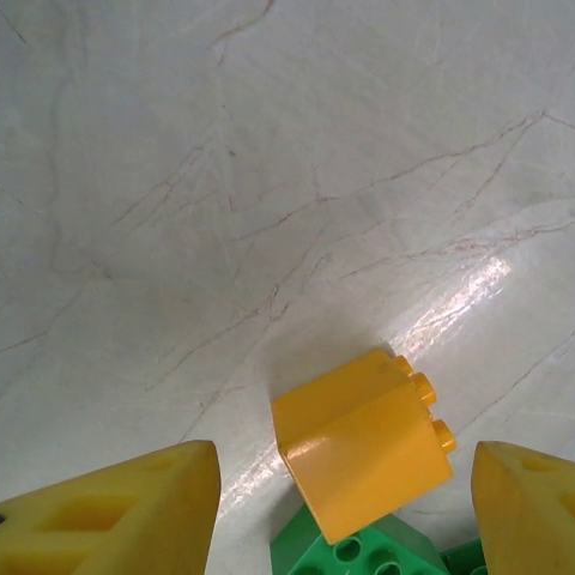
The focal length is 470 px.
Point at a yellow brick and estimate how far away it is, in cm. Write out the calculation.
Position in the image: (362, 443)
Edges: (293, 477), (435, 402)
Apparent size = sqrt((435 - 293)^2 + (477 - 402)^2) = 161 px
True size: about 4.3 cm
Distance from the camera = focal length * true size / apparent size = 470 * 4.3 / 161 = 12.6 cm
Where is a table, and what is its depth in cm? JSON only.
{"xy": [327, 180], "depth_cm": 13.9}
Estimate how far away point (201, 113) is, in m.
0.13
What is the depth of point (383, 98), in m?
0.14
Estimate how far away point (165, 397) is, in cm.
13.9
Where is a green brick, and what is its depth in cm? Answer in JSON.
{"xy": [350, 552], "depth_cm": 14.0}
